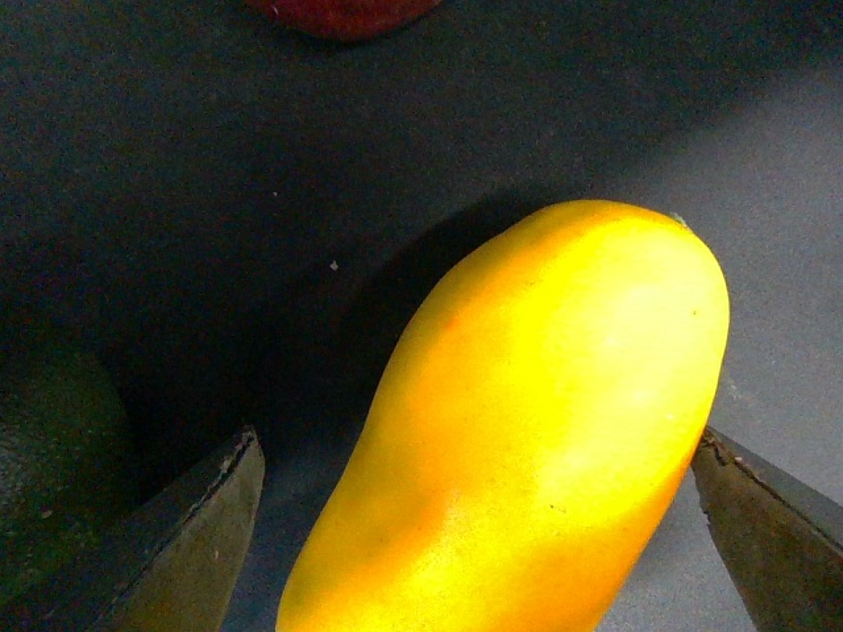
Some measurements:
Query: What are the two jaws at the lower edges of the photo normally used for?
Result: Gripping and holding objects
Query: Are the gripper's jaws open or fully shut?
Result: Open
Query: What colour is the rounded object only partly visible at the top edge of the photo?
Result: It is dark red.
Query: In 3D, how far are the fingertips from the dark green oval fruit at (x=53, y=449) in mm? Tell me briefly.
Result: Looks like 77 mm.
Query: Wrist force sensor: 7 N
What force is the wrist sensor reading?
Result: 7 N
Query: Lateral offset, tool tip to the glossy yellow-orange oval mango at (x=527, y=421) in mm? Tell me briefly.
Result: Probably 9 mm to the right.
